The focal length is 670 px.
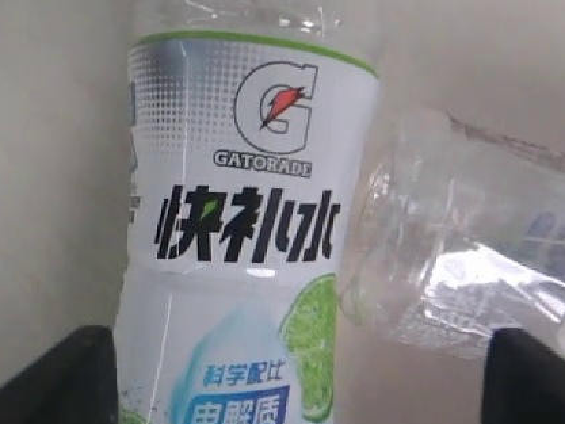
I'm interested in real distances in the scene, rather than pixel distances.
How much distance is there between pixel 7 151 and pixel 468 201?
15.4 centimetres

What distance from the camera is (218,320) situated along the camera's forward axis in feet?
0.52

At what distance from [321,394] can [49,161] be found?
122 millimetres

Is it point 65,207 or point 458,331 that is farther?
point 65,207

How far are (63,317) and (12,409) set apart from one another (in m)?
0.14

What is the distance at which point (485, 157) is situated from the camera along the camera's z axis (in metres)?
0.16

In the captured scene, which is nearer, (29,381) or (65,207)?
(29,381)

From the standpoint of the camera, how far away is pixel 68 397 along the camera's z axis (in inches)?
3.85

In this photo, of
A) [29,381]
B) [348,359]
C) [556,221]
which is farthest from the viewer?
[348,359]

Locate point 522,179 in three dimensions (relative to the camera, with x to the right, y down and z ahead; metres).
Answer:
(0.058, -0.008, 0.160)

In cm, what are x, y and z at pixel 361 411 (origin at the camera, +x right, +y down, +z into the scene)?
(2.6, 6.7, 22.6)

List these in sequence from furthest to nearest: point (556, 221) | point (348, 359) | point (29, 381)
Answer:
1. point (348, 359)
2. point (556, 221)
3. point (29, 381)

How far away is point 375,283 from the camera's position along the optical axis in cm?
17.0

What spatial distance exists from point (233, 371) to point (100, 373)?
54 mm

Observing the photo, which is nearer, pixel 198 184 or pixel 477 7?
pixel 198 184

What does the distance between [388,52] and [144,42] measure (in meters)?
0.09

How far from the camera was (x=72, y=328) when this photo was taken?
0.23 m

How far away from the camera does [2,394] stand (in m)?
0.09

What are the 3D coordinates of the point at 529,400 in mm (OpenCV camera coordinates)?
(37, 28, 100)

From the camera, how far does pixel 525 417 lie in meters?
0.10

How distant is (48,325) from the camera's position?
22.6cm

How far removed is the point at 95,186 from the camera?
0.23m

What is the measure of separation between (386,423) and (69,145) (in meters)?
0.14
